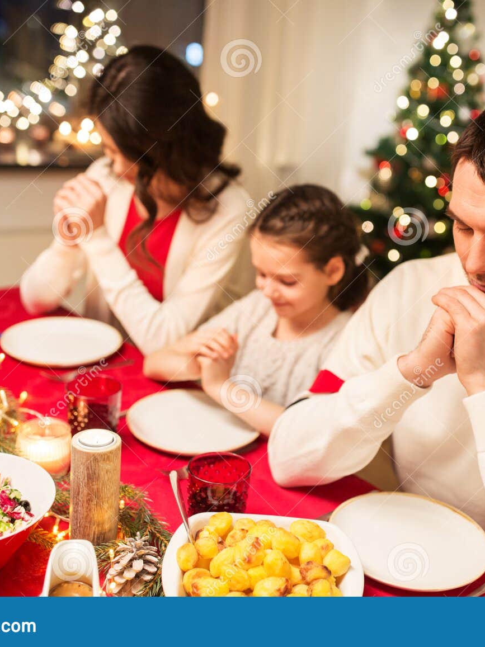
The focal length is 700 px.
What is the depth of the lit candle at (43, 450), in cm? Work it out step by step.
Opposite edges: (53, 417), (54, 476)
Actual span ≈ 10.9 cm
Span in the image = √((54 - 53)² + (476 - 417)²) = 59 px
Distance from the camera = focal length · actual span / span in the image = 700 · 10.9 / 59 = 129.3 cm
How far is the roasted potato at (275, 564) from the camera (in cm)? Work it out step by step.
Opposite edges: (276, 549), (276, 577)
Actual span ≈ 3.8 cm
Span in the image = 577 - 549 = 28 px
Distance from the camera = focal length · actual span / span in the image = 700 · 3.8 / 28 = 95.0 cm
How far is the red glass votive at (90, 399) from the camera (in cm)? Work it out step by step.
Opposite edges: (94, 372), (94, 428)
Actual span ≈ 11.3 cm
Span in the image = 428 - 372 = 56 px
Distance from the camera = focal length · actual span / span in the image = 700 · 11.3 / 56 = 141.3 cm
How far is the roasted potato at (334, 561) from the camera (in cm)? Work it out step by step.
Opposite edges: (327, 552), (346, 573)
Actual span ≈ 4.1 cm
Span in the image = √((346 - 327)² + (573 - 552)²) = 28 px
Distance from the camera = focal length · actual span / span in the image = 700 · 4.1 / 28 = 102.5 cm
